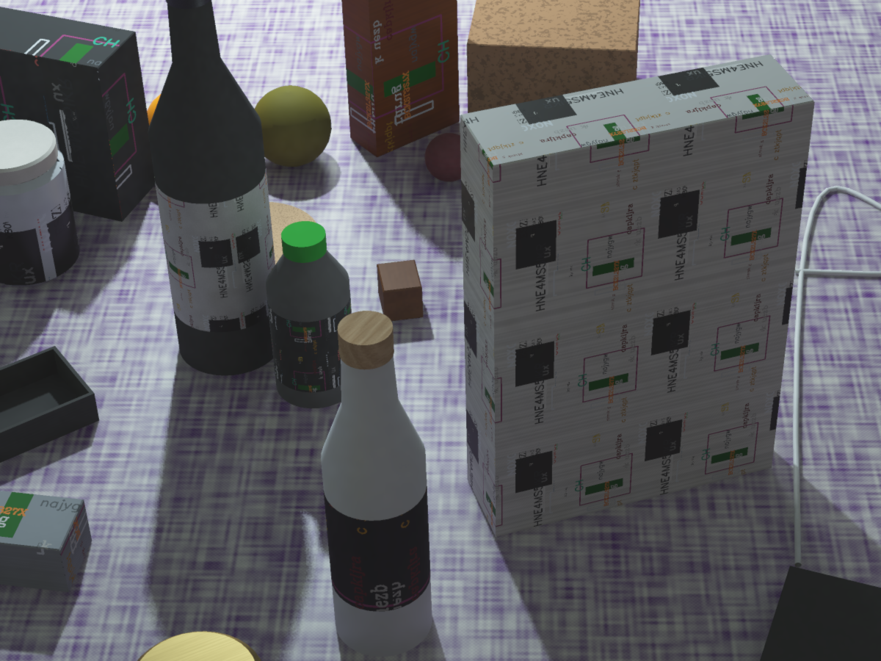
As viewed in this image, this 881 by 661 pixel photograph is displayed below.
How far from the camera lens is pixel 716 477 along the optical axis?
4.053ft

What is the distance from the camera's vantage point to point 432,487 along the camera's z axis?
1.241 m

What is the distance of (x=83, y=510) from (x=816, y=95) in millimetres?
768

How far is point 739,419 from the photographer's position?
47.57 inches

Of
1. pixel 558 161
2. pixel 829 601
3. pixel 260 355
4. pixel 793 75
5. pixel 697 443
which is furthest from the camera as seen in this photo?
pixel 793 75

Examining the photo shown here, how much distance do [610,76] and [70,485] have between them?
569mm

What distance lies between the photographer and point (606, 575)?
3.853 ft

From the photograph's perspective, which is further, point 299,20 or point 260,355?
point 299,20

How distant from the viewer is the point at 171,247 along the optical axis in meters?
1.283

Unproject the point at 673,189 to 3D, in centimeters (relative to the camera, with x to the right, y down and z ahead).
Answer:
(13.5, -8.1, 107.4)

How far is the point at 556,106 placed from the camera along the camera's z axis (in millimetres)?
1069

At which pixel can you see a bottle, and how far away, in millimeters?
[307,317], 1256 millimeters

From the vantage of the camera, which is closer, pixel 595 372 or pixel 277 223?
pixel 595 372

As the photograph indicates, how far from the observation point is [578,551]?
1.191 m

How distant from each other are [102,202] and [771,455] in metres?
0.579

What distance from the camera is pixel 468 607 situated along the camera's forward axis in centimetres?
115.6

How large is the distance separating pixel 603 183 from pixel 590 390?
0.153m

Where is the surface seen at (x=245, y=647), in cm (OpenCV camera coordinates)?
(-10.4, 16.9, 98.9)
